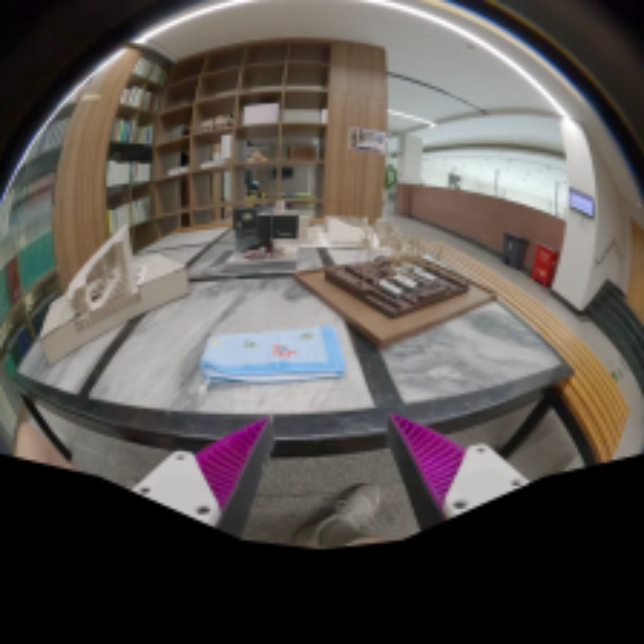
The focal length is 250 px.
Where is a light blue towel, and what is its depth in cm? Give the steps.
Pixel: (277, 355)
Endpoints: (201, 359), (339, 350)
Size in the image = √((339 − 201)² + (359 − 350)²) = 138 px
Physical size ≈ 25.2 cm
Distance from the camera = focal length × physical size / size in the image = 250 × 25.2 / 138 = 45.7 cm
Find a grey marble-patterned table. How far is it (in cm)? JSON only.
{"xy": [432, 360], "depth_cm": 46.2}
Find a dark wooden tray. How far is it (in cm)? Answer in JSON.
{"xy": [401, 286], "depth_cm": 67.4}
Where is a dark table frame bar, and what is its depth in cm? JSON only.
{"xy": [323, 412], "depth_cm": 35.5}
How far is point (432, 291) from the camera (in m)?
0.647
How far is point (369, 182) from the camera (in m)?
2.576
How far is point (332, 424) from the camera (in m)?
0.337
